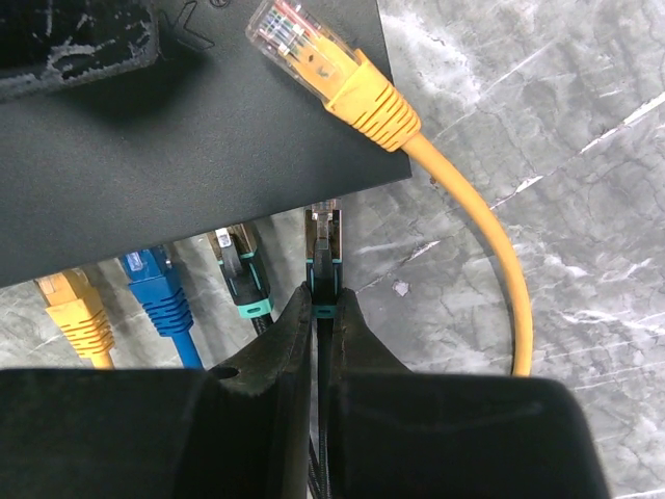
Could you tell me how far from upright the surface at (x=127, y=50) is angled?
Approximately 35 degrees
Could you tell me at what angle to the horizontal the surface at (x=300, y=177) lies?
Approximately 1 degree
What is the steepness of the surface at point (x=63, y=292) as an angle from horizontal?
Approximately 2 degrees
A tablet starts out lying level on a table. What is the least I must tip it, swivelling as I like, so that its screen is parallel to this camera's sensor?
Approximately 22 degrees
